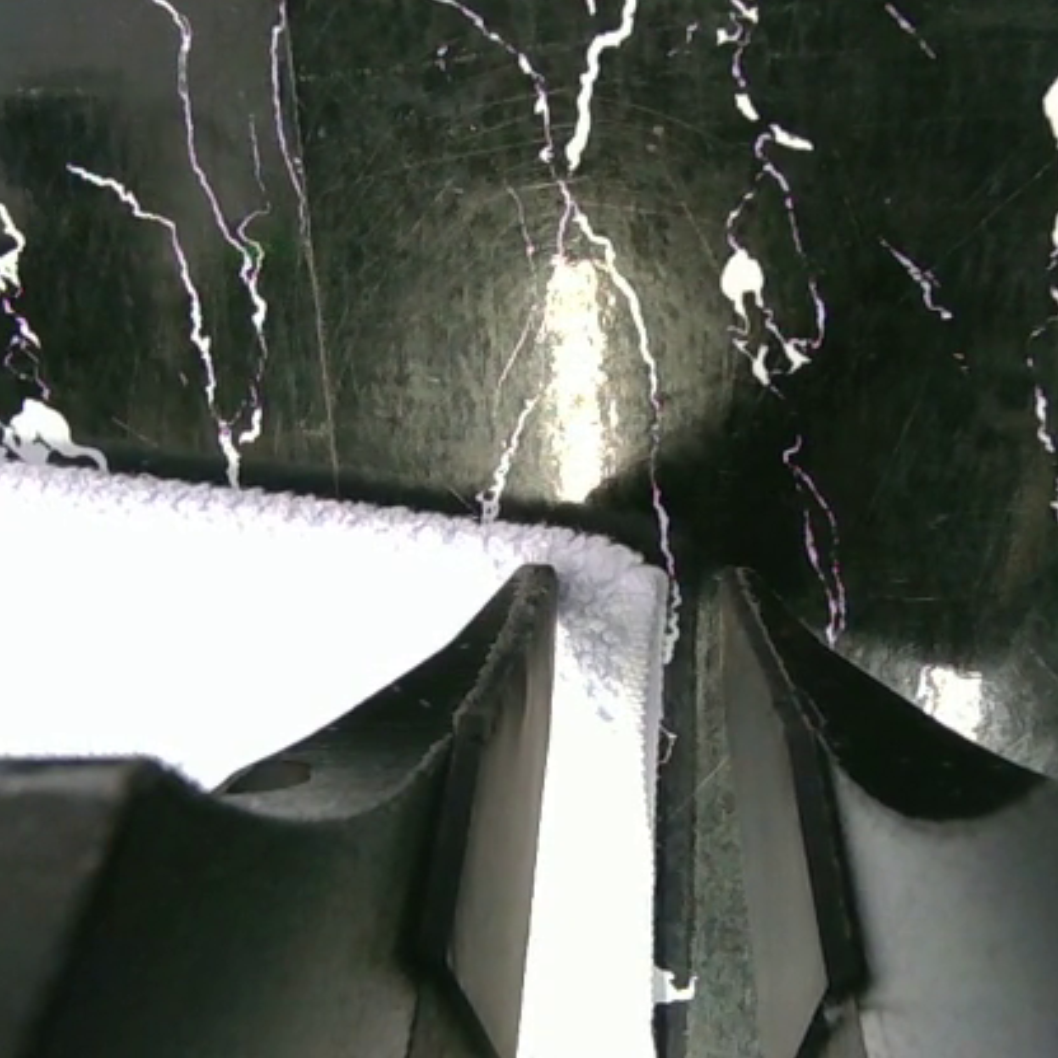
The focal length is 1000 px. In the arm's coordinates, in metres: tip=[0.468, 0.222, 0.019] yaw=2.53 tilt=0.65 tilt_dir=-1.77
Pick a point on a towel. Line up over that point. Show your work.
Towel: at (21, 609)
Going straight down, the gripper lands at: (644, 577)
Error right in the image ≈ -0.126 m
Error up in the image ≈ -0.020 m
Image right, in the arm's axes = (cos(yaw), sin(yaw)) = (cos(2.53), sin(2.53)) = (-0.819, 0.574)
Image up, in the arm's axes = (-sin(yaw), cos(yaw)) = (-0.574, -0.819)
Move = error right × image right + error up × image up = -0.126 × (-0.819, 0.574) + (-0.020) × (-0.574, -0.819) = (0.115, -0.056) m
New position = tip + move = (0.468, 0.222) + (0.115, -0.056) = (0.583, 0.166) m
Distance to move = √(0.115² + (-0.056)²) = 0.128 m
Lined up before moving (within 0.02 m)? 0.128 ≥ 0.02, so no
